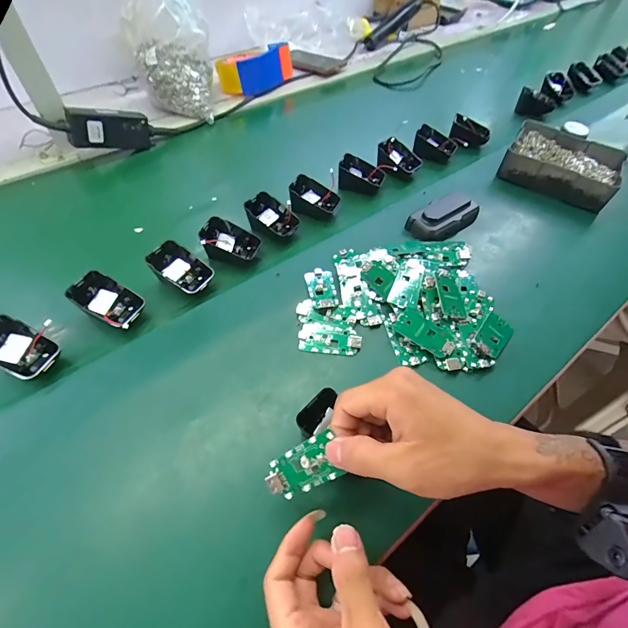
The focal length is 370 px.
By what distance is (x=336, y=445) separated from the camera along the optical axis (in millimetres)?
245

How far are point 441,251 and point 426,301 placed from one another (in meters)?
0.089

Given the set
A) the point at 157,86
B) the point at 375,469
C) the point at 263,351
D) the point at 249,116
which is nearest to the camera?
the point at 375,469

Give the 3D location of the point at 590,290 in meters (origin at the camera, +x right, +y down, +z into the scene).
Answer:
(0.433, -0.037, 0.565)

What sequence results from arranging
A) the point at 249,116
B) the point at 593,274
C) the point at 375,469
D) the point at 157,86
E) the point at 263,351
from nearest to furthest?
the point at 375,469 → the point at 263,351 → the point at 593,274 → the point at 157,86 → the point at 249,116

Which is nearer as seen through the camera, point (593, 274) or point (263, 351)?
point (263, 351)

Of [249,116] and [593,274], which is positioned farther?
[249,116]

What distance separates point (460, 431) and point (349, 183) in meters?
0.423

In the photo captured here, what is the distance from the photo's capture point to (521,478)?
0.225 m

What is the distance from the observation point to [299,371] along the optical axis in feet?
1.206

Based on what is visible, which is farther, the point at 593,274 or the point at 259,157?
the point at 259,157

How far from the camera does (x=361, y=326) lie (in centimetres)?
39.5

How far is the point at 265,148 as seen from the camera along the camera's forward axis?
84.4 centimetres

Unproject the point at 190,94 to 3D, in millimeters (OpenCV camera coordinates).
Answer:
(-221, -395, 671)

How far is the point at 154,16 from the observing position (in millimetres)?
686

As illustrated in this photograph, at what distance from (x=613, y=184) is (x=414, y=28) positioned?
83.8 cm

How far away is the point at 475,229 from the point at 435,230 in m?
0.072

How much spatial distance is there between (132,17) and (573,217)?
83.9 cm

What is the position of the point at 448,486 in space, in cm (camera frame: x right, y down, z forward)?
(8.1, 10.4, 21.6)

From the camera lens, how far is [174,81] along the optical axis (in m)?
0.659

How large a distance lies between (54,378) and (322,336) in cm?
26.7

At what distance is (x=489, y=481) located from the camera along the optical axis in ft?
0.723

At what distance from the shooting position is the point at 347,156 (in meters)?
0.549
